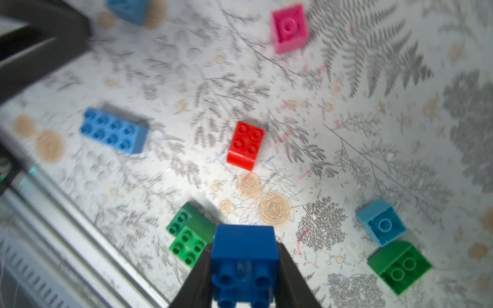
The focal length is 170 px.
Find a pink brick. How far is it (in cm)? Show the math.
Location: (288, 23)
Opposite edges: (272, 32), (306, 25)
Size in the image = √((306 − 272)² + (32 − 25)²) = 35 px
Physical size ≈ 3.5 cm
Depth = focal length × physical size ÷ size in the image = 170 × 3.5 ÷ 35 = 17.0 cm
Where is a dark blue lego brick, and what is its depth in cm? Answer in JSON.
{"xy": [131, 10], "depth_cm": 18.3}
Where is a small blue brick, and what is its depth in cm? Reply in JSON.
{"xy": [113, 132], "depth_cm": 19.4}
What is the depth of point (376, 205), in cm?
19.0
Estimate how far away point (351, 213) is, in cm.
20.5
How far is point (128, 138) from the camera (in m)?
0.193
